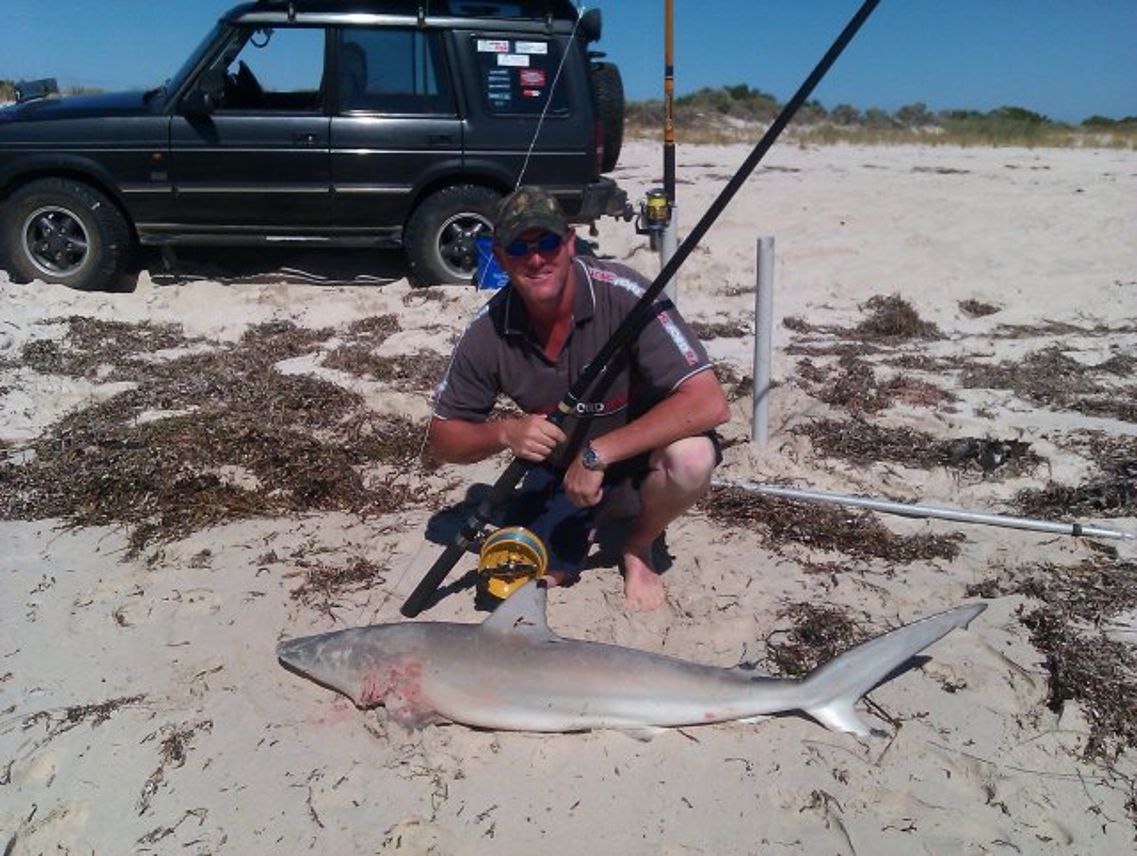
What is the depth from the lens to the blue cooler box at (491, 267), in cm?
702.7
